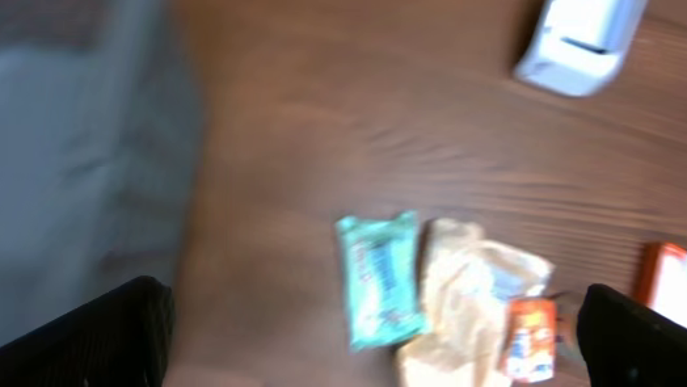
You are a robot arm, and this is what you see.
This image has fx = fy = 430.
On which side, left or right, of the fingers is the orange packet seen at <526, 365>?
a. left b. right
b.
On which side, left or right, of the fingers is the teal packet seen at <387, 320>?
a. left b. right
b.
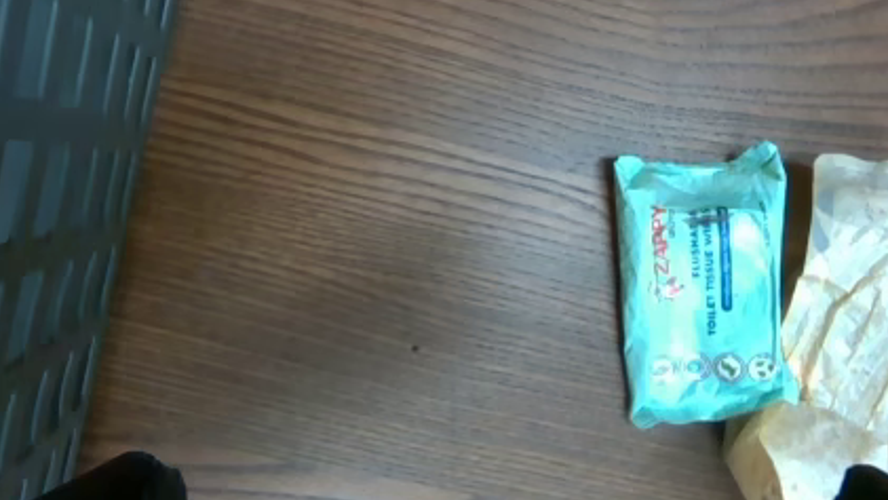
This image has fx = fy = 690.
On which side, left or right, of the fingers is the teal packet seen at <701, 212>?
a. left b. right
b.
